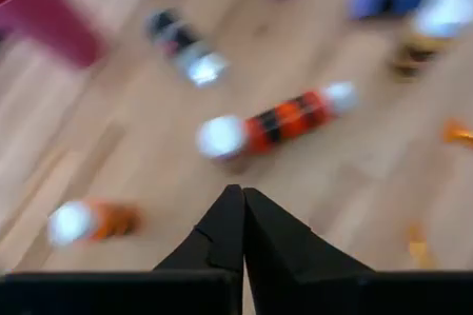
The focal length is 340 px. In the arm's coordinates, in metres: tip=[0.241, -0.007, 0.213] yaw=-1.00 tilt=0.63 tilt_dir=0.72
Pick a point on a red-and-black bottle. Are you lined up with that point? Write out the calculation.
Red-and-black bottle: pixel (276, 121)
Where the gripper would land if it went straight down: (247, 224)
Error right in the picture ≈ 0.028 m
Error up in the picture ≈ 0.086 m
Picture right, in the arm's axes = (cos(yaw), sin(yaw)) = (cos(-1.00), sin(-1.00)) = (0.540, -0.841)
Picture up, in the arm's axes = (-sin(yaw), cos(yaw)) = (0.841, 0.540)
Move = error right × picture right + error up × picture up = 0.028 × (0.540, -0.841) + 0.086 × (0.841, 0.540) = (0.087, 0.023) m
Target = tip + move = (0.241, -0.007) + (0.087, 0.023) = (0.328, 0.016) m
Distance to move = √(0.087² + 0.023²) = 0.090 m
Lined up (within 0.02 m)? 0.090 ≥ 0.02, so no
